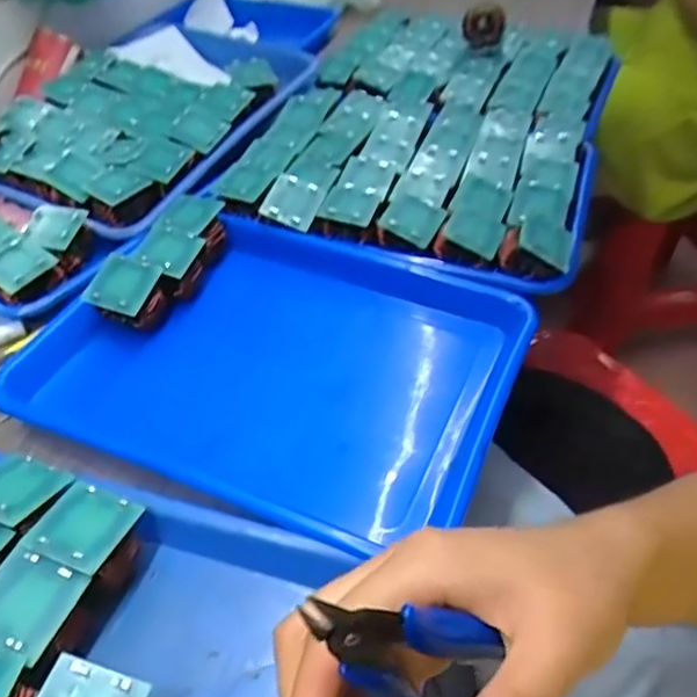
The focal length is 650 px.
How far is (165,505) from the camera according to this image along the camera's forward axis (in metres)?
0.37

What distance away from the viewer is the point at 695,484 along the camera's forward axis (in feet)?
1.13

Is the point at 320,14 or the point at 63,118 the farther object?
the point at 320,14

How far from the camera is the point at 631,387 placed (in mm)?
801

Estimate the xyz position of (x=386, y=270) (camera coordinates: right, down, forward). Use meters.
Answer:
(0.031, -0.064, 0.539)

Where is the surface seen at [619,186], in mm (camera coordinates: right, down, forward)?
(499, -299, 1210)

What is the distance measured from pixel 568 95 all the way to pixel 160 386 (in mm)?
592

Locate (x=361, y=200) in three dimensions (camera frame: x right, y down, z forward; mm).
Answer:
(11, -133, 584)

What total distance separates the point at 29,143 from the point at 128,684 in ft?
1.79

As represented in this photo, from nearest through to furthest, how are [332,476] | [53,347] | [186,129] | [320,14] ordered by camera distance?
[332,476]
[53,347]
[186,129]
[320,14]

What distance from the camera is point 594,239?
1.40 metres

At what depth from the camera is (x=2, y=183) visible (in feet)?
2.12

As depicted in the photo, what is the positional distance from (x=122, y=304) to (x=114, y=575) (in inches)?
8.05

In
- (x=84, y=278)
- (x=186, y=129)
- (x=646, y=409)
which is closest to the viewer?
(x=84, y=278)

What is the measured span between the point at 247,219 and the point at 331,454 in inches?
10.08

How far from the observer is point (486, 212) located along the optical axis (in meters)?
0.56

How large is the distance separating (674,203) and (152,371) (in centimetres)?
115.0

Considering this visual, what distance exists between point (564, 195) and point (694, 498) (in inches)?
12.94

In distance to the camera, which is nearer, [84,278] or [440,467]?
[440,467]

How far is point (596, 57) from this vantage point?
756 millimetres

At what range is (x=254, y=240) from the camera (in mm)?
582

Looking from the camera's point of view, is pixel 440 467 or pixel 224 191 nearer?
pixel 440 467

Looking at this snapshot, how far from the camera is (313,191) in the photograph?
0.59 m
